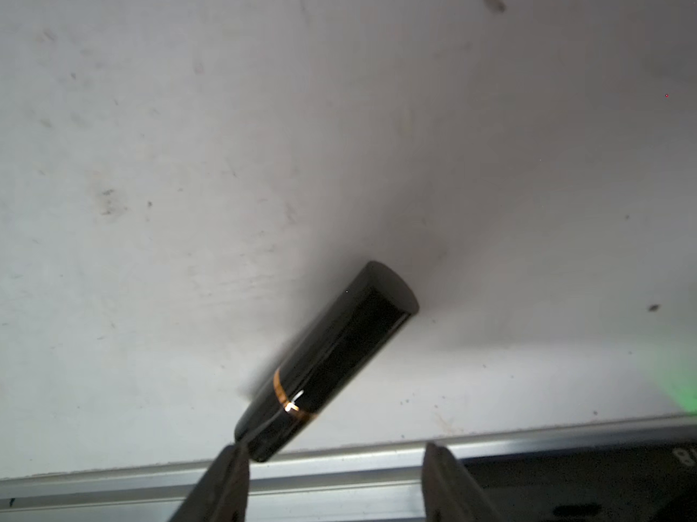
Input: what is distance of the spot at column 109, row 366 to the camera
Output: 14.3 cm.
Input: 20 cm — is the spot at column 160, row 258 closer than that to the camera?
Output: Yes.
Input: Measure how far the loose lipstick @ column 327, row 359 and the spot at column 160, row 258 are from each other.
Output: 6.6 cm.
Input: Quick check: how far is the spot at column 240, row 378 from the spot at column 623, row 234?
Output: 13.3 cm.
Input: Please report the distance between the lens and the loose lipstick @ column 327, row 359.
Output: 10.8 cm.
